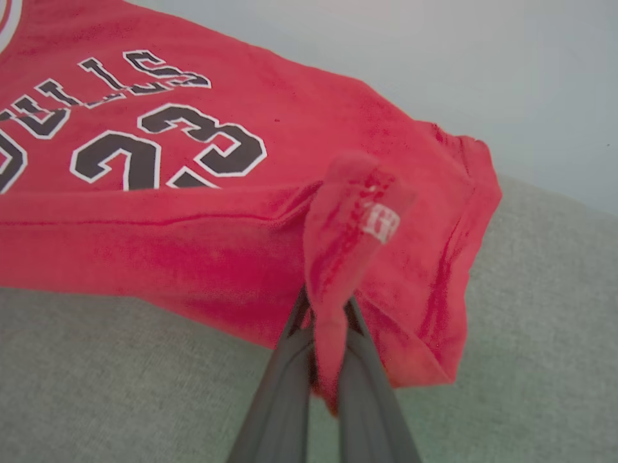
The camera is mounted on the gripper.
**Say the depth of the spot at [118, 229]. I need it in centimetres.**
Approx. 14.4 centimeters

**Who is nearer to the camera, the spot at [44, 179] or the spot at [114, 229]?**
The spot at [114, 229]

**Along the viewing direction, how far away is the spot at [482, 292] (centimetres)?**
Approx. 18.1 centimeters

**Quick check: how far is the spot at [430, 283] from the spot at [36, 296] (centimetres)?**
Approx. 20.2 centimeters

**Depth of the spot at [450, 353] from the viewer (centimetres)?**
Approx. 15.3 centimeters

